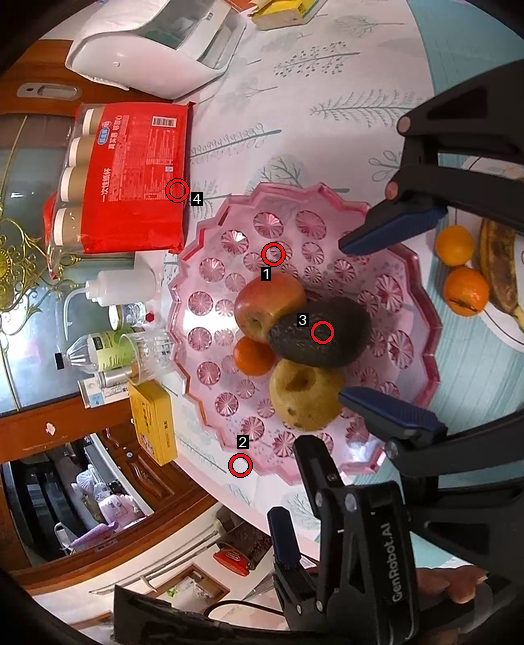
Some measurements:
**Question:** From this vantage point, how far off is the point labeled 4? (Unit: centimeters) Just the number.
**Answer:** 29.7

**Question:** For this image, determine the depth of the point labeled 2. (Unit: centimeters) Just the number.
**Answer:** 34.9

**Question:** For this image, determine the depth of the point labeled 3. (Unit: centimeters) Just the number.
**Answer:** 17.4

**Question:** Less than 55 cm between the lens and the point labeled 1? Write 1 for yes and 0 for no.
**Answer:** 1

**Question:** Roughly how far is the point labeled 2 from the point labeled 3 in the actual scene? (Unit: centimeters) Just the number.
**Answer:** 30.1

